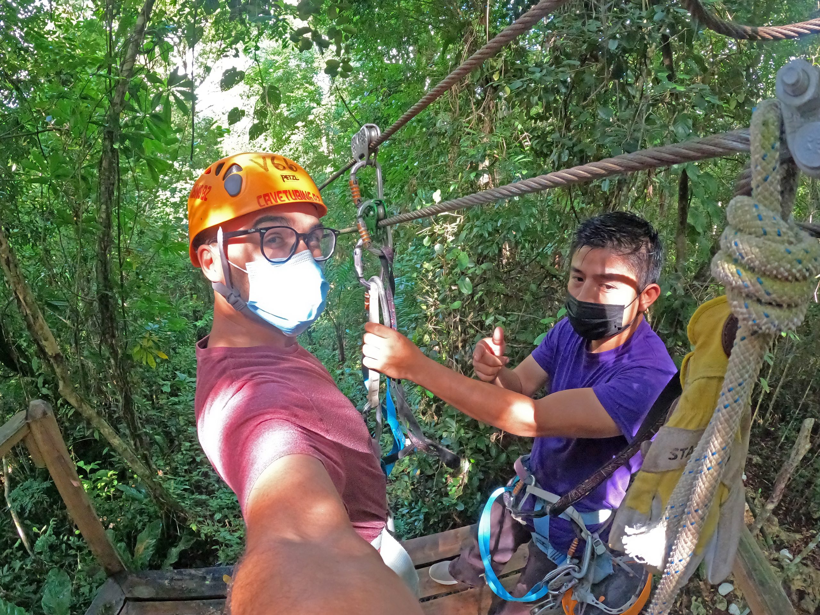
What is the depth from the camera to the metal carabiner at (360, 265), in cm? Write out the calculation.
Edge pixels: (357, 241), (367, 290)
Actual span across the view ≈ 12.8 cm
Span in the image = sqrt((367 - 357)^2 + (290 - 241)^2) = 50 px
Focal length ≈ 490 px
Depth = focal length * actual span / span in the image = 490 * 12.8 / 50 = 125.4 cm
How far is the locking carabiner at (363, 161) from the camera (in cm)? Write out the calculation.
Edge pixels: (366, 123), (366, 249)
Actual span across the view ≈ 35.3 cm
Span in the image = 249 - 123 = 126 px
Depth = focal length * actual span / span in the image = 490 * 35.3 / 126 = 137.3 cm
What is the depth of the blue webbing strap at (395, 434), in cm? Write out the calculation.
Edge pixels: (389, 379), (385, 472)
Actual span across the view ≈ 25.7 cm
Span in the image = sqrt((389 - 385)^2 + (472 - 379)^2) = 93 px
Depth = focal length * actual span / span in the image = 490 * 25.7 / 93 = 135.4 cm
